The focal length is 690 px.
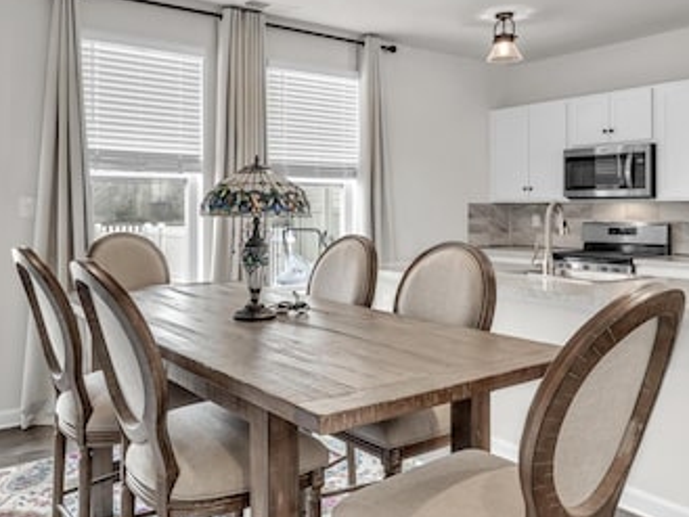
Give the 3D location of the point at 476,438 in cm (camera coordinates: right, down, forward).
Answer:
(39, 54, 213)

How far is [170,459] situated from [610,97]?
4652 mm

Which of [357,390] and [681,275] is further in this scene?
[681,275]

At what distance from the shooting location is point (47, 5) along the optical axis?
3854 mm

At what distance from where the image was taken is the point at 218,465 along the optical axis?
176 cm

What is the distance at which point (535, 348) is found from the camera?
75.7 inches

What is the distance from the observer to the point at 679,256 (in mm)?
5227

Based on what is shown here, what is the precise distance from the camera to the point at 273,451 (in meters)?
1.58

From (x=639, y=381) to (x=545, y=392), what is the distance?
26 centimetres

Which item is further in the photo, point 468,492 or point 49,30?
point 49,30

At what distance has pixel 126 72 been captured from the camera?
4.18 metres

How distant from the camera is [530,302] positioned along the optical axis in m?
3.17

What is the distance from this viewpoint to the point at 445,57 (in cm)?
588

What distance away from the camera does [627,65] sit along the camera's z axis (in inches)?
215

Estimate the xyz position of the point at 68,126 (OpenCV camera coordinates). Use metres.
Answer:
(-1.56, -0.75, 3.85)

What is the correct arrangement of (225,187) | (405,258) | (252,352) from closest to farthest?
(252,352) → (225,187) → (405,258)

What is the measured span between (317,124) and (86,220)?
190cm

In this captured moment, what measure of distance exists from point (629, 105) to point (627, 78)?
0.46 meters

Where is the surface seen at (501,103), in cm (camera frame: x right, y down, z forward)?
(144, -143, 635)

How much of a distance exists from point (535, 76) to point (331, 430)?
5.45 metres

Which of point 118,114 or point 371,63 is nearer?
point 118,114

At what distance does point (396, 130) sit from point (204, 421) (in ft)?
13.1

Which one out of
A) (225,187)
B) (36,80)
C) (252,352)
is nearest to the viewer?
(252,352)
